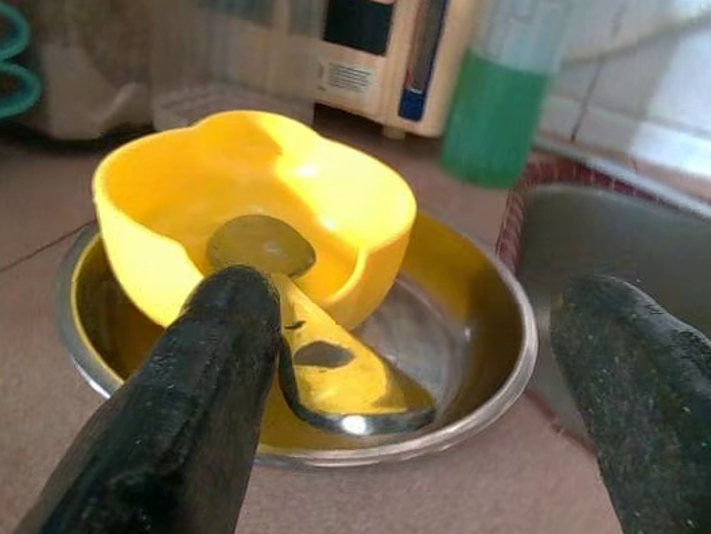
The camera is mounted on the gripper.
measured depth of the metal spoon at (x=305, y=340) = 139 mm.
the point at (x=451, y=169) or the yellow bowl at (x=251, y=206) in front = The yellow bowl at (x=251, y=206).
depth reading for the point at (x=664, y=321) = 76 mm.
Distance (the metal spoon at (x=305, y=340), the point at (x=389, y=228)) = 70 mm.
